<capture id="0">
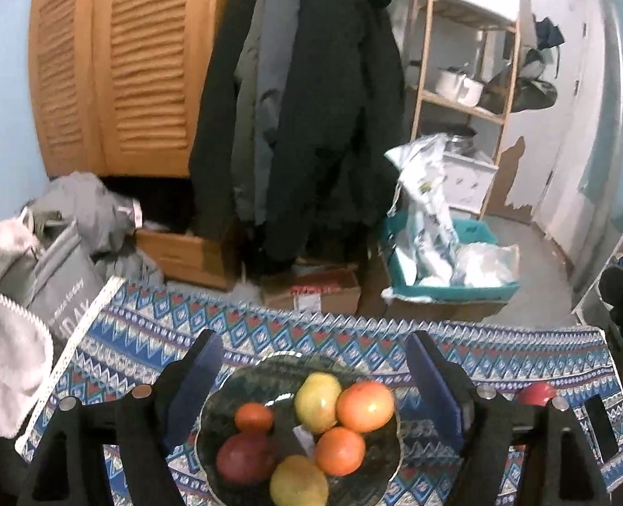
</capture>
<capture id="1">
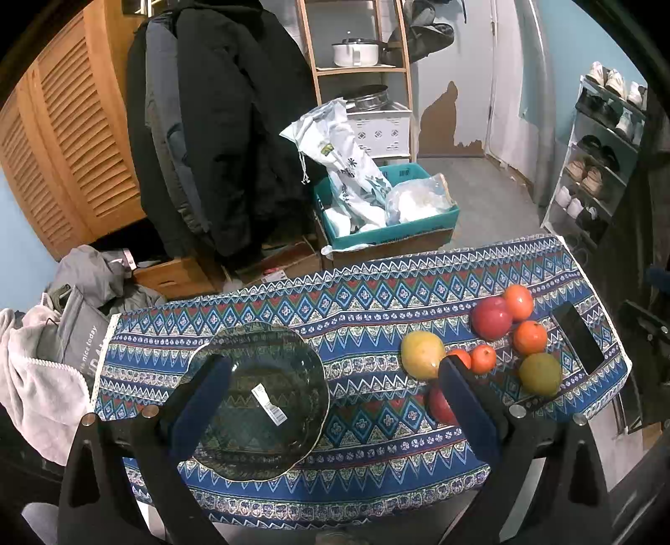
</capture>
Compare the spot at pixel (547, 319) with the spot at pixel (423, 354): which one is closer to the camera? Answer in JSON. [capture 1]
{"estimate": "spot at pixel (423, 354)"}
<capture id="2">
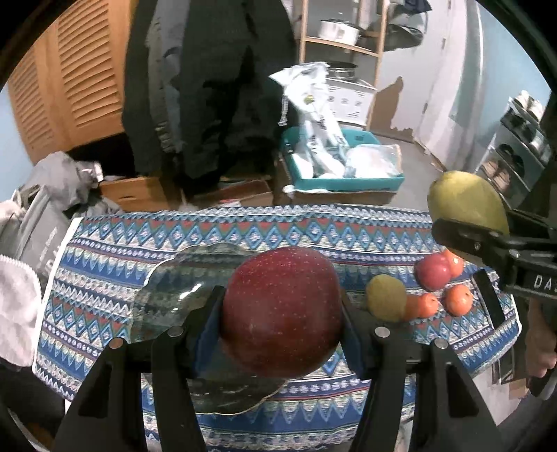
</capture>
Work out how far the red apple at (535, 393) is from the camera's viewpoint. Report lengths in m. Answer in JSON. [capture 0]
{"estimate_m": 0.317}
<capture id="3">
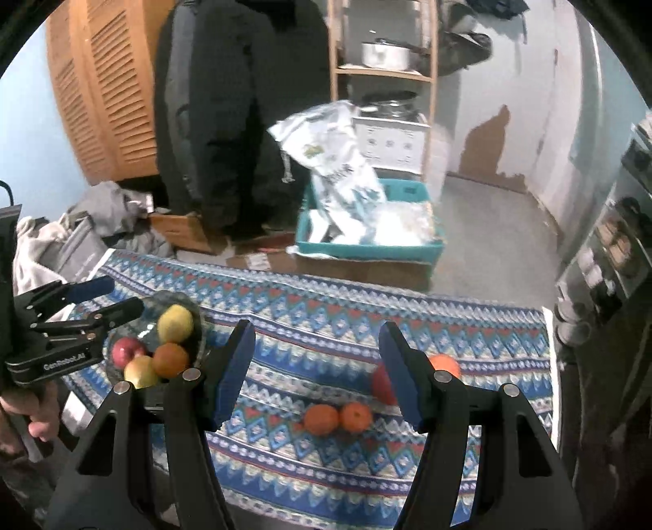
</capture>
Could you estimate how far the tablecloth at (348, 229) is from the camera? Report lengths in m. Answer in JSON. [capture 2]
{"estimate_m": 0.384}
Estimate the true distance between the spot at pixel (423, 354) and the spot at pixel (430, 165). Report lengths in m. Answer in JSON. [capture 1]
{"estimate_m": 1.567}
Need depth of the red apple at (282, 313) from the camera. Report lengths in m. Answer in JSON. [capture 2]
{"estimate_m": 0.084}
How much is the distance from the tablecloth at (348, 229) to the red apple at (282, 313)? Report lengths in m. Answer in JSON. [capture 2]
{"estimate_m": 0.331}
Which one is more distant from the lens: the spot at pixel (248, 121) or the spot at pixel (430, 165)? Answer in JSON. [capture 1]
{"estimate": "spot at pixel (430, 165)"}
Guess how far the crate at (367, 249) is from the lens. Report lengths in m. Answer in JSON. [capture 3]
{"estimate_m": 0.557}
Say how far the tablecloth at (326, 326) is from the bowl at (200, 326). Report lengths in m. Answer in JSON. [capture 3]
{"estimate_m": 0.221}
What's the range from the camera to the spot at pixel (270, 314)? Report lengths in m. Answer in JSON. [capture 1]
{"estimate_m": 0.445}
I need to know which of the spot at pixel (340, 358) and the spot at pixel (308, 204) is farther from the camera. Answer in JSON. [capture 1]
{"estimate": "spot at pixel (308, 204)"}
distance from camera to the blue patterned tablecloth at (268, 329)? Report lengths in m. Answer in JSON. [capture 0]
{"estimate_m": 0.432}
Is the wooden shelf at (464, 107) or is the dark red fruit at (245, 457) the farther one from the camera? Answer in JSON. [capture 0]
{"estimate": "wooden shelf"}
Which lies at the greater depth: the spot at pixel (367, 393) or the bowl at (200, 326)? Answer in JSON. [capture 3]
{"estimate": "bowl at (200, 326)"}
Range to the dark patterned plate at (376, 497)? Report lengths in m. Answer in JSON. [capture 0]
{"estimate_m": 0.219}
